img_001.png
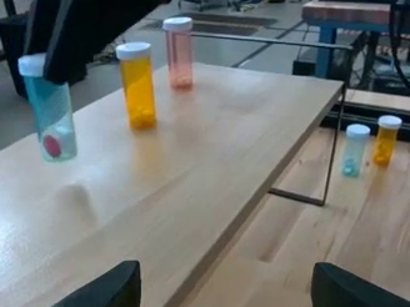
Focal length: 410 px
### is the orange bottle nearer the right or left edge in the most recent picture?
left

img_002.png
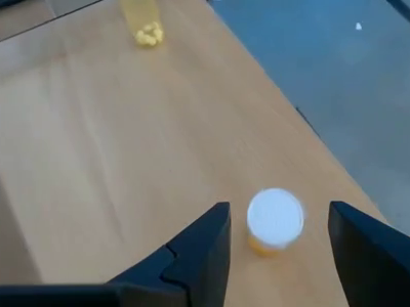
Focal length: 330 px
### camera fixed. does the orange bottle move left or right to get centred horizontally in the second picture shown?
left

